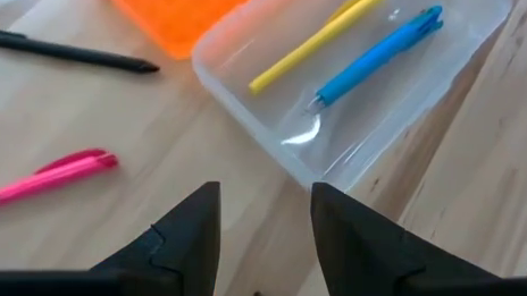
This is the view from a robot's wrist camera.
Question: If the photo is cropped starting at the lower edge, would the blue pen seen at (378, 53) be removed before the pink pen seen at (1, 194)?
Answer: no

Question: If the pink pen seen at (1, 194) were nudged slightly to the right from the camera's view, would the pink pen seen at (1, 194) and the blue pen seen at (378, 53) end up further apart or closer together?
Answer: closer together

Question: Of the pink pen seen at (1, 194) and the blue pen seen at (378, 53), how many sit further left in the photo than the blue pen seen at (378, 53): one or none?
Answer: one

